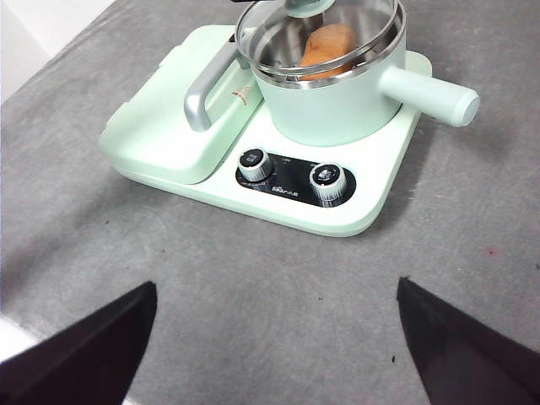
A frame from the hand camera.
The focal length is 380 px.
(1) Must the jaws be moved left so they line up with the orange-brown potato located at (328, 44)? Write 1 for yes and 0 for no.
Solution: 0
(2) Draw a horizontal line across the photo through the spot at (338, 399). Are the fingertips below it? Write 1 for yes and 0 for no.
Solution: 0
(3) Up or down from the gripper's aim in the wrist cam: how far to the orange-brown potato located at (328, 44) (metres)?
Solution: up: 0.080
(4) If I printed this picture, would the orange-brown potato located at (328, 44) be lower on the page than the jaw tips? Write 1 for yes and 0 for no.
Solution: 0
